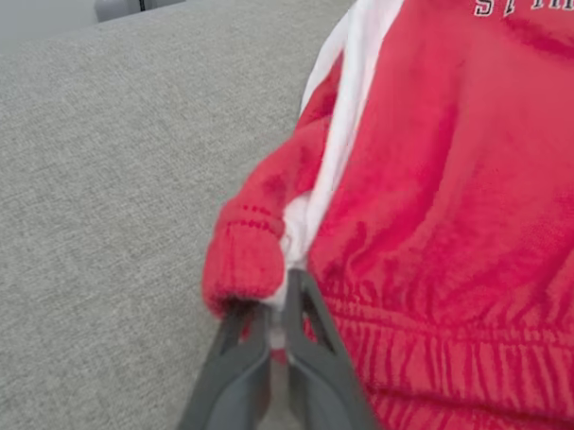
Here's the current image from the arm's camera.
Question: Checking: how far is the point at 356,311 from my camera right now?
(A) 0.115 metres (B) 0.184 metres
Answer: (A)

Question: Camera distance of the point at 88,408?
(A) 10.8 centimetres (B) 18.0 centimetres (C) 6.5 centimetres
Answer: (A)

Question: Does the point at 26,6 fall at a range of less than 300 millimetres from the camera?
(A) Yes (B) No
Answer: (B)

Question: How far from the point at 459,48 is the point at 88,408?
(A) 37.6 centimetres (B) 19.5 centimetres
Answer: (B)

